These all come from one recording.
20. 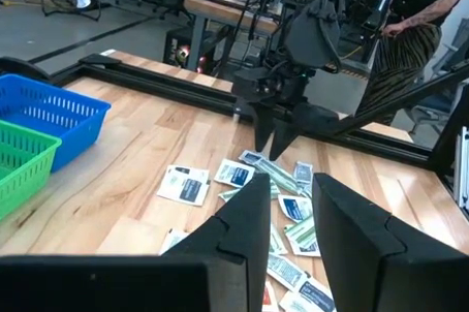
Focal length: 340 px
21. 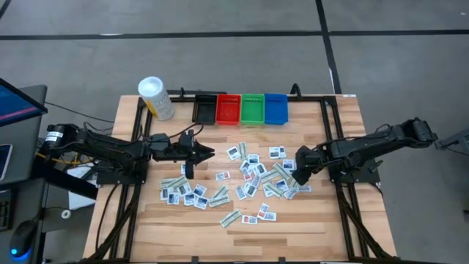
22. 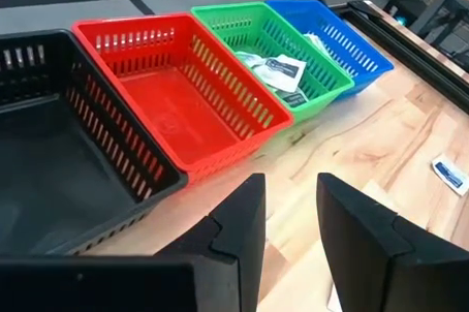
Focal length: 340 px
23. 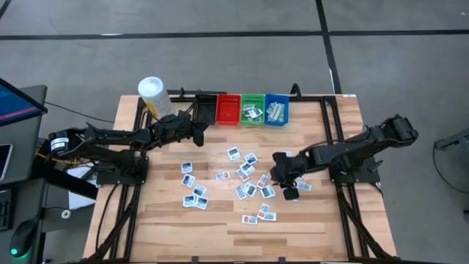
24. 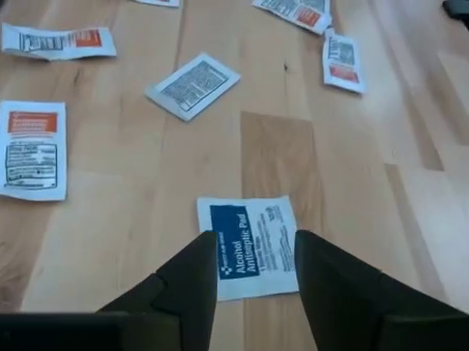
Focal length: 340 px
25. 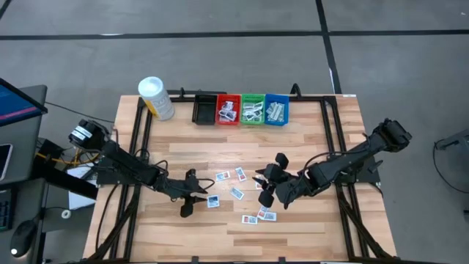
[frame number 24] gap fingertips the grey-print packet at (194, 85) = 5.2 inches
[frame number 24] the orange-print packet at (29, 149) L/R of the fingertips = Left
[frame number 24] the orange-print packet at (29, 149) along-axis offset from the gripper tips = 2.4 inches
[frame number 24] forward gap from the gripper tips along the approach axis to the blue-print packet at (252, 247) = 1.7 inches
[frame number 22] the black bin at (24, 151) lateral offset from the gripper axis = Left by 6.8 inches
